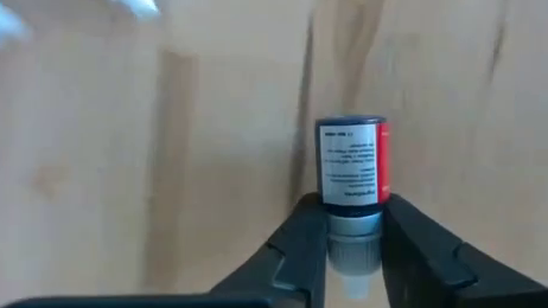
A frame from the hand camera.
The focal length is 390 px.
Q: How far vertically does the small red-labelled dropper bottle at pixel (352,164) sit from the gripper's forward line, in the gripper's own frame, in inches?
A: Approximately 0.8 inches up.
